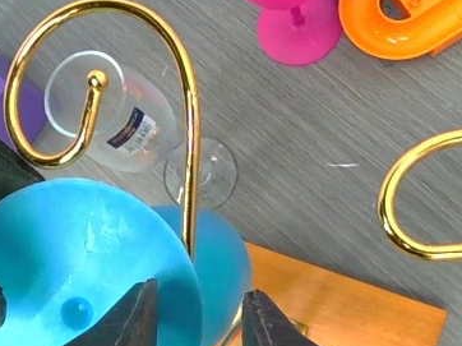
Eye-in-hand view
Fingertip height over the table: 12.8 in.
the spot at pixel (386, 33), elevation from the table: 1.1 in.
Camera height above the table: 18.4 in.
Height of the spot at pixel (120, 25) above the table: 0.0 in.
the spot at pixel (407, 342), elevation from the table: 0.8 in.
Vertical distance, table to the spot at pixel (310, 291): 0.7 in.
